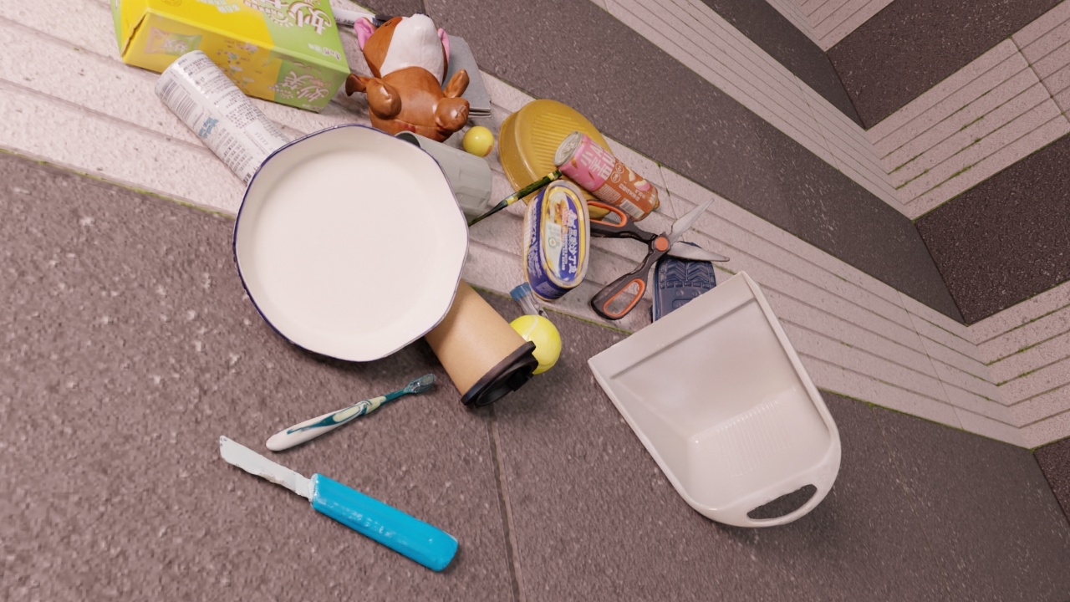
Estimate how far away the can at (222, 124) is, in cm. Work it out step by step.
Edges: (169, 65), (264, 160)
Physical size ~ 12.3 cm
Size in pixels = sqrt((264 - 169)**2 + (160 - 65)**2) = 134 px
Focal length ~ 770 px
Depth = focal length * physical size / size in pixels = 770 * 12.3 / 134 = 70.7 cm
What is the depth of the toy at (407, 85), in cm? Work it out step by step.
Edges: (425, 14), (425, 137)
Physical size ~ 14.2 cm
Size in pixels = 137 - 14 = 123 px
Depth = focal length * physical size / size in pixels = 770 * 14.2 / 123 = 88.9 cm
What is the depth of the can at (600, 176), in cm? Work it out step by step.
Edges: (561, 142), (651, 211)
Physical size ~ 15.4 cm
Size in pixels = sqrt((651 - 561)**2 + (211 - 142)**2) = 113 px
Depth = focal length * physical size / size in pixels = 770 * 15.4 / 113 = 104.9 cm
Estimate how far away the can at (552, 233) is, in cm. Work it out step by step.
Edges: (557, 179), (556, 299)
Physical size ~ 14.9 cm
Size in pixels = sqrt((557 - 556)**2 + (299 - 179)**2) = 120 px
Depth = focal length * physical size / size in pixels = 770 * 14.9 / 120 = 95.6 cm
